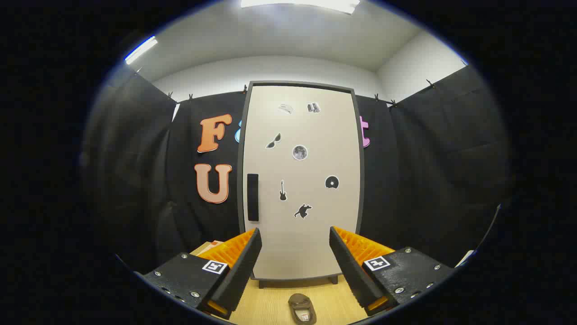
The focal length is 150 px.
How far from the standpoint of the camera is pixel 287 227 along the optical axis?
396 mm

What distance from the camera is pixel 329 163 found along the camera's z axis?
0.415 meters

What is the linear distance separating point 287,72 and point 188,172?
136.6 centimetres

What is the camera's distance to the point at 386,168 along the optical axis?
1079mm

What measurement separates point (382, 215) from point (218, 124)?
61.03 inches

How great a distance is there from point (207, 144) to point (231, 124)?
0.234m

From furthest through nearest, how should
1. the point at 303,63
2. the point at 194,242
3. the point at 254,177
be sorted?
the point at 303,63, the point at 194,242, the point at 254,177

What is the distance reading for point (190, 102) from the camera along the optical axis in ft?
3.035

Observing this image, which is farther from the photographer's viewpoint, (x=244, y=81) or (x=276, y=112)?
(x=244, y=81)

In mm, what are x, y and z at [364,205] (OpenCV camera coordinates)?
(576, 339, 1062)

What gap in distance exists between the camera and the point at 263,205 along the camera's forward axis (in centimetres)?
39.3

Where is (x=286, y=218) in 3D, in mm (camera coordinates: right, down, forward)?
(-19, 163, 397)

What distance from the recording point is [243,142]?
396mm

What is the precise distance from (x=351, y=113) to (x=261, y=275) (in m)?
0.708

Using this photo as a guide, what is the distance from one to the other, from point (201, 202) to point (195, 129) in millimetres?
632

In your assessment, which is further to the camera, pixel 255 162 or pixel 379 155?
pixel 379 155

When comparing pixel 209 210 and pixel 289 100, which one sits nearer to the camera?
pixel 289 100

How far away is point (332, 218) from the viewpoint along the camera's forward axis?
1.334ft

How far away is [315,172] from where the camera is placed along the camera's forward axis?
0.411 meters

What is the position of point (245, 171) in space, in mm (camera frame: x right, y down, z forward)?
(-131, 10, 393)

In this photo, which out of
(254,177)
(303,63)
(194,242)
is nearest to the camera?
(254,177)

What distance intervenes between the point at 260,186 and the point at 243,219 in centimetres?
12.4

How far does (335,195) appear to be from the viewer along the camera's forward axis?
1.349 feet
